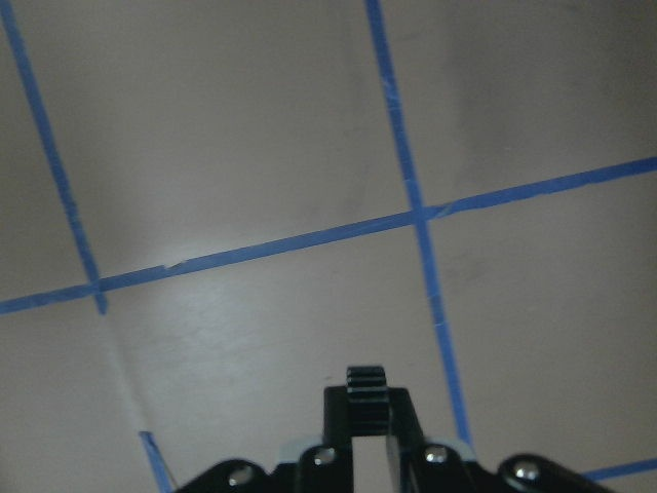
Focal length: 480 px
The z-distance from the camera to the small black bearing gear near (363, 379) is 6 inches.
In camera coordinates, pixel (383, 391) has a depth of 6 inches.
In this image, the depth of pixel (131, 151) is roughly 13 inches.
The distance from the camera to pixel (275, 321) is 14 inches.
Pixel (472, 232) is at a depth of 14 inches.
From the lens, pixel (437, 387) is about 15 inches away.
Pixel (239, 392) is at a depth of 15 inches.
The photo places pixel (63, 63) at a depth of 13 inches.
